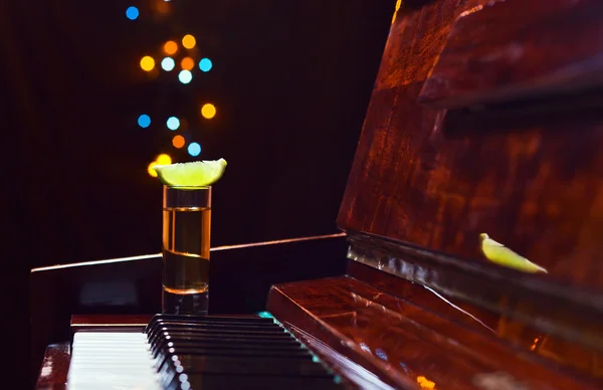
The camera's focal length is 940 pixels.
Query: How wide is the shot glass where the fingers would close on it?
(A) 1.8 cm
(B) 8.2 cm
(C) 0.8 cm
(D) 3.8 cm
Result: D
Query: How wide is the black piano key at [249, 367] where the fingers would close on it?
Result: 0.9 cm
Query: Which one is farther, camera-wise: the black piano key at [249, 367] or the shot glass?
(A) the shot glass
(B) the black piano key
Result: A
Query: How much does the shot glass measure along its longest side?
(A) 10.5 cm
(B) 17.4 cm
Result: A
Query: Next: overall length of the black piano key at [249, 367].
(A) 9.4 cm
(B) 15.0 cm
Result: A
